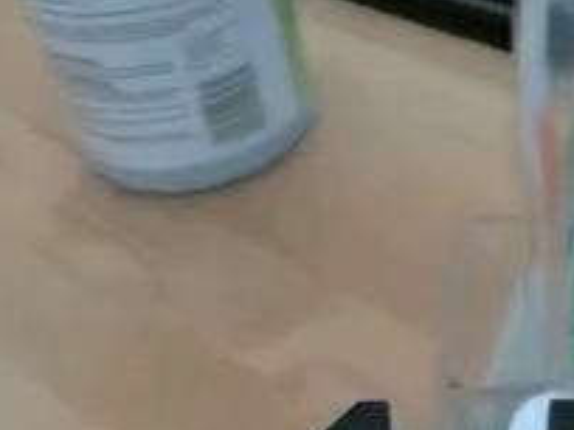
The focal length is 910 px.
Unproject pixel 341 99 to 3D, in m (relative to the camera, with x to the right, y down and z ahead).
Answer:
(0.026, -0.052, 0.418)

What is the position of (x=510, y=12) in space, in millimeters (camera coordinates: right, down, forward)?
(102, -92, 412)

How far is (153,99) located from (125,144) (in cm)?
3.0

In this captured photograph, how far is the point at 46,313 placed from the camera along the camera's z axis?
358mm

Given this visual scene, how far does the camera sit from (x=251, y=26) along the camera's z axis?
1.154 ft

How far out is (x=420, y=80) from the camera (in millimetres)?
417

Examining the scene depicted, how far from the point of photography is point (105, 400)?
1.054 feet

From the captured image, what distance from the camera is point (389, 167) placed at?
0.38m

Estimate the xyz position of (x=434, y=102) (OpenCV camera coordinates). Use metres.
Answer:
(0.066, -0.049, 0.404)

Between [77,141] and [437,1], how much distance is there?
0.18 m

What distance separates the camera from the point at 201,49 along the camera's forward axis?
0.34m

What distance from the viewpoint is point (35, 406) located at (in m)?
0.33

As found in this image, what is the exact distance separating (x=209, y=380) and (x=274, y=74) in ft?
0.42

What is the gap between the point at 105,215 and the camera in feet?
1.29

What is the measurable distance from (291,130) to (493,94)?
9.1 cm

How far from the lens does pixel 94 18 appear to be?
33.4cm
